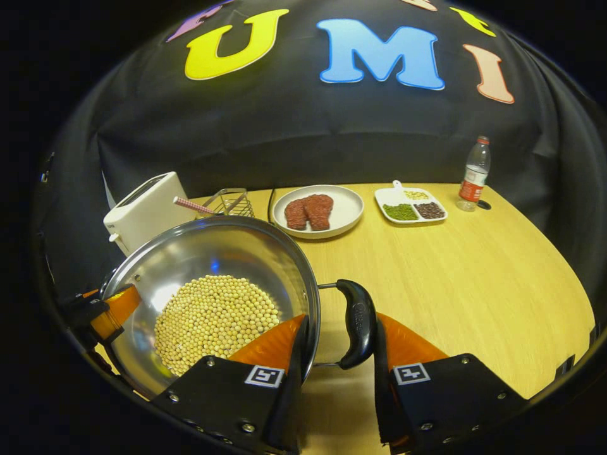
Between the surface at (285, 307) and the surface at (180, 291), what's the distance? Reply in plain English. The Euclidean distance from the surface at (285, 307) to the surface at (180, 291) measures 156 millimetres.
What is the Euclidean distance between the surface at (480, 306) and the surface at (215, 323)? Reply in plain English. Taking depth into account, the surface at (480, 306) and the surface at (215, 323) are 364 millimetres apart.
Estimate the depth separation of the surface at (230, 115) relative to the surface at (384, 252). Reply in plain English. From the camera, the surface at (230, 115) is more distant than the surface at (384, 252) by 125 millimetres.
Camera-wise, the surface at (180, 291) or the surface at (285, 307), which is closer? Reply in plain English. The nearer to the camera, of the surface at (180, 291) and the surface at (285, 307), is the surface at (285, 307).
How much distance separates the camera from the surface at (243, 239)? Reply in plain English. In this image, the depth of the surface at (243, 239) is roughly 230 millimetres.
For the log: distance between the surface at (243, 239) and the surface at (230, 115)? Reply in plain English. Taking depth into account, the surface at (243, 239) and the surface at (230, 115) are 457 millimetres apart.
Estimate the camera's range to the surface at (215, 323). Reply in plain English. The estimated depth of the surface at (215, 323) from the camera is 184 millimetres.
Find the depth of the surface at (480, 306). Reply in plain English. The camera's distance to the surface at (480, 306) comes out to 197 millimetres.
